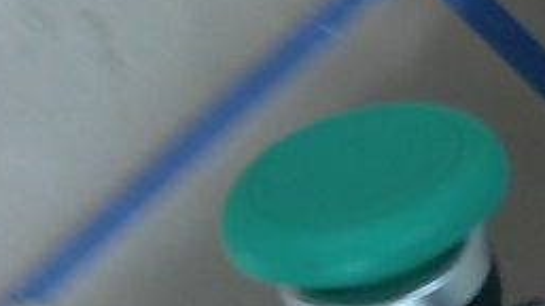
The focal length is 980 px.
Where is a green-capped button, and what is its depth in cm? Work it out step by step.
Position in the image: (350, 205)
Endpoints: (228, 248), (502, 145)
Size in the image = sqrt((502 - 228)^2 + (248 - 145)^2) = 293 px
True size ≈ 4.3 cm
Depth = focal length * true size / size in the image = 980 * 4.3 / 293 = 14.4 cm
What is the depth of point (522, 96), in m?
0.27
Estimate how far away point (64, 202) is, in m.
0.28
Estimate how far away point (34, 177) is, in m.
0.28
